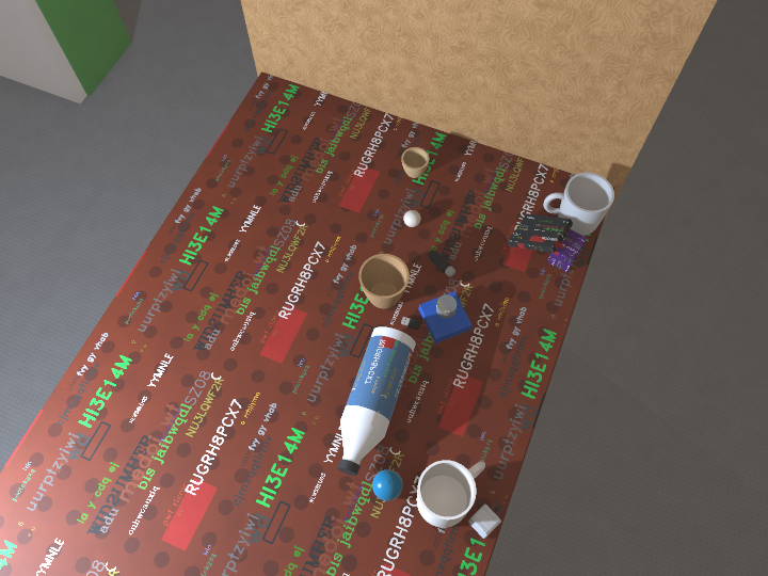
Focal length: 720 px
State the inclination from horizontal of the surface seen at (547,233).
33 degrees
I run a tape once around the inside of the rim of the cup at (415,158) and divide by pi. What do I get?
1.6 inches
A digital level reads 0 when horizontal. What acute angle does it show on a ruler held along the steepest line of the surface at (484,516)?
1 degree
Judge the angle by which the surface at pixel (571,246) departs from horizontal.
1 degree
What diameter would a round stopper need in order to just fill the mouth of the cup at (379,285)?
2.8 inches
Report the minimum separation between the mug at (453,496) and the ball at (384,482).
0.8 inches
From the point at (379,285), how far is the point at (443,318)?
4.8 inches
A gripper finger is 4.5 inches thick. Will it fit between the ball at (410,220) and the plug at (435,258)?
no
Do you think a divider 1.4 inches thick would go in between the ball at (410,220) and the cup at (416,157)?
yes
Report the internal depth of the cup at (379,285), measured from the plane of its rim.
2.5 inches
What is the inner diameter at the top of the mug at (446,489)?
2.8 inches
